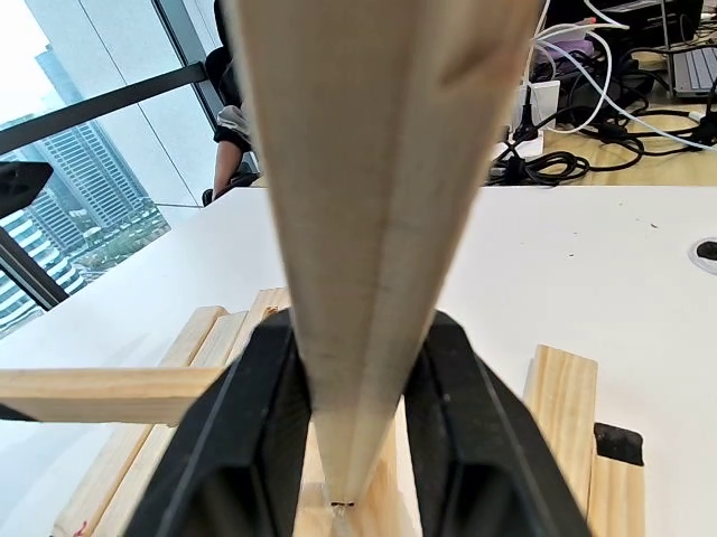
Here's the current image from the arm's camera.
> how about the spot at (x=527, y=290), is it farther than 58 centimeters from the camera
No.
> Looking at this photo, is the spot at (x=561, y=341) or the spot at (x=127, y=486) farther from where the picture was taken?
The spot at (x=561, y=341).
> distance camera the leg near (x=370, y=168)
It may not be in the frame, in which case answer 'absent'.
4.3 centimeters.
